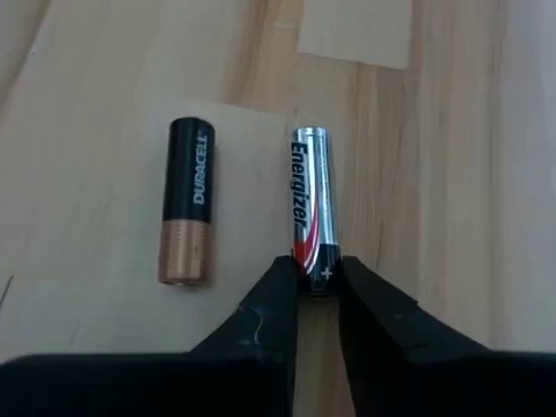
**What distance separates the silver Energizer battery at pixel (x=312, y=220) from the black-and-copper Duracell battery at pixel (x=189, y=199)? Tell me briefly.**
About 3.5 cm, straight-line.

**What's the distance from my viewpoint to the black-and-copper Duracell battery at pixel (x=189, y=199)? Tell me briefly.**
Somewhere near 10.5 cm.

**Give me the range from the camera to the point at (x=283, y=80). Tell me briefly.**
13.2 cm from the camera.

**Give me the range from the camera to the point at (x=533, y=210). Tell me briefly.**
Approximately 12.2 cm.

